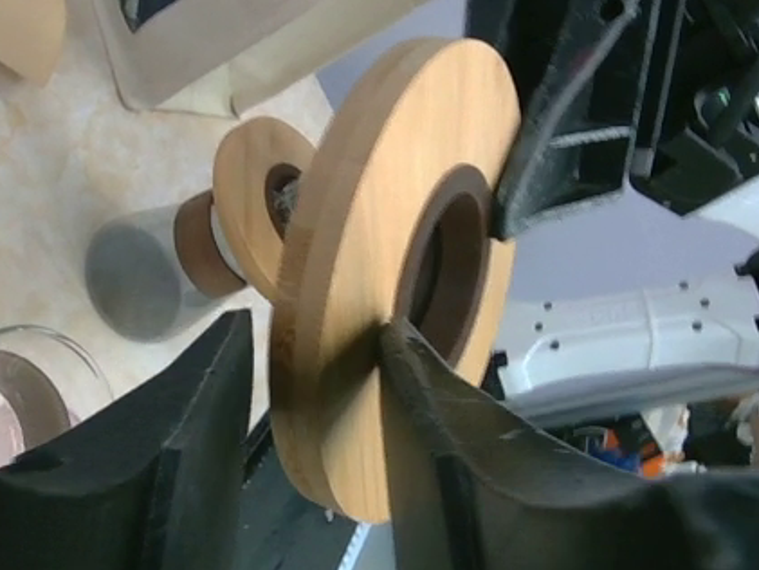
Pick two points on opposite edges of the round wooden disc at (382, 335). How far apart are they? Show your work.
Actual span ~ 10.4 cm
Endpoints: (349, 514), (439, 39)
Span in the image = sqrt((439 - 349)**2 + (514 - 39)**2) = 483 px
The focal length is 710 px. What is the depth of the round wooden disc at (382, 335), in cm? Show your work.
Depth = focal length * actual span / span in the image = 710 * 10.4 / 483 = 15.3 cm
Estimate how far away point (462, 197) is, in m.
0.18
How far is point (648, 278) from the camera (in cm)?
80.0
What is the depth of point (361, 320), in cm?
13.8
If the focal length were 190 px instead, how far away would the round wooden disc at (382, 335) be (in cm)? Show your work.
Depth = focal length * actual span / span in the image = 190 * 10.4 / 483 = 4.1 cm
